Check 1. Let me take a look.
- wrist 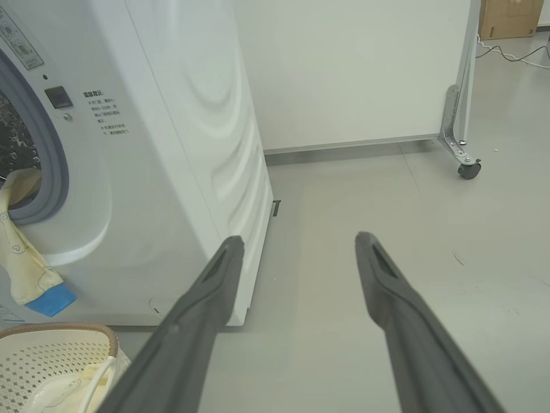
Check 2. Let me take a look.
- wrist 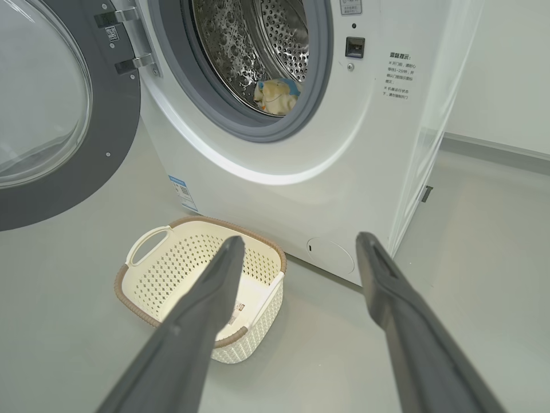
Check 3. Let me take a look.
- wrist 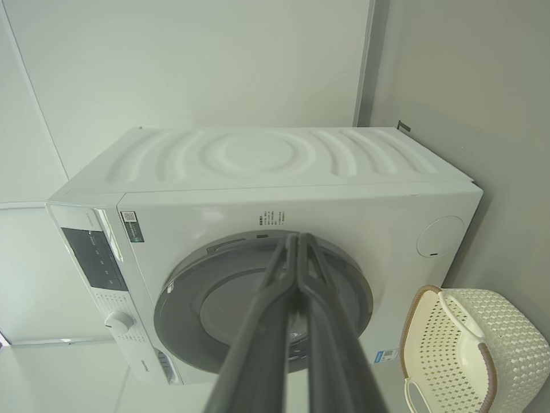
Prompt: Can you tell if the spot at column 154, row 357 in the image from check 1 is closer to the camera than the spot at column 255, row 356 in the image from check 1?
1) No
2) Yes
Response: 2

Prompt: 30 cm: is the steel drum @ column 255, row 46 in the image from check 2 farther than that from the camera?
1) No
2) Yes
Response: 2

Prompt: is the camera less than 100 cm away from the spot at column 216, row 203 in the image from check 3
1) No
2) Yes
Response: 2

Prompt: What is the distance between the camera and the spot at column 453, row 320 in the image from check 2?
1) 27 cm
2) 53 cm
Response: 2

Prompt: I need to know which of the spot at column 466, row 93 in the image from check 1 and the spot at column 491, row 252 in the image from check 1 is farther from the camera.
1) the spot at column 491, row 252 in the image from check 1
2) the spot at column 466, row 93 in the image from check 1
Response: 2

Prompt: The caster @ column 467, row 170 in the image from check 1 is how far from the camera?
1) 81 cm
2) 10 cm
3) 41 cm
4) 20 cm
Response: 1

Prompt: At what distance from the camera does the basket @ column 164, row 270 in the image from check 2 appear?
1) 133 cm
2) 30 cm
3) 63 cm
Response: 3

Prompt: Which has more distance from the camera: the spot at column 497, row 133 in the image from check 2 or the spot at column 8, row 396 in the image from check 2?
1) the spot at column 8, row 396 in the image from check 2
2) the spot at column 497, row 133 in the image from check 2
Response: 2

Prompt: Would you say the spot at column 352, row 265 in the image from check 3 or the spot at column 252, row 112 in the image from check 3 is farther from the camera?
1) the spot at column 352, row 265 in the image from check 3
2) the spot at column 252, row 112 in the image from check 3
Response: 2

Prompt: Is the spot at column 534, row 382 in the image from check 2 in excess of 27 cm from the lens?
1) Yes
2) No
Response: 1

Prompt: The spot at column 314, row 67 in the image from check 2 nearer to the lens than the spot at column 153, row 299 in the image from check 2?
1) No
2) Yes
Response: 2

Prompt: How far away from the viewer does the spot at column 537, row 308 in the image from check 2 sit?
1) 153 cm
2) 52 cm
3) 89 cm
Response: 2

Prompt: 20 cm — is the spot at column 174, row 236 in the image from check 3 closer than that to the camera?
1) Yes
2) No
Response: 2

